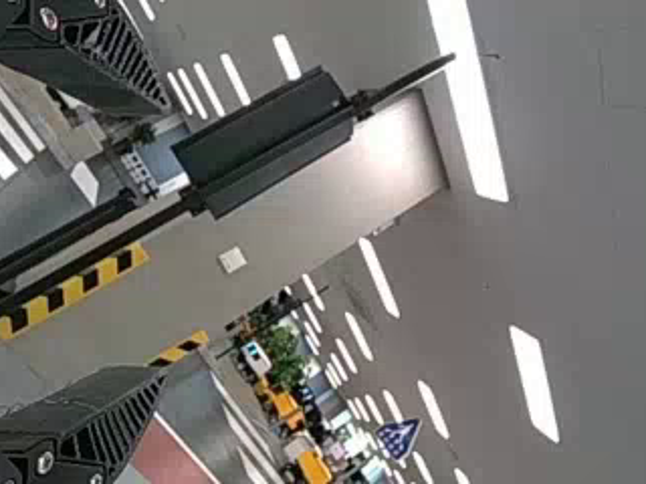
Input: Say how far the spot at pixel <420, 138> is from the spot at pixel <431, 45>. Report lengths in feet. Round it. Answer in a sentence.
Output: The vector from the spot at pixel <420, 138> to the spot at pixel <431, 45> has a length of 2ft.
Input: what depth is the spot at pixel <301, 109> at
Report lengths in feet. Round it. Answer in a sentence.
Output: The spot at pixel <301, 109> is at a depth of 6ft.
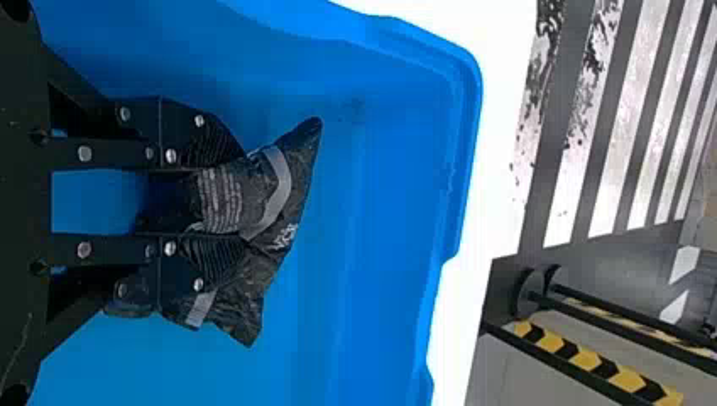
Input: Say how far the spot at pixel <646, 32> is from the spot at pixel <663, 285>. Report lengths in feet. Round it. Answer in a sentence.
Output: The vector from the spot at pixel <646, 32> to the spot at pixel <663, 285> has a length of 10ft.
Input: what depth is the spot at pixel <646, 32> at
Report lengths in feet. Round it. Answer in a sentence.
Output: The spot at pixel <646, 32> is at a depth of 7ft.
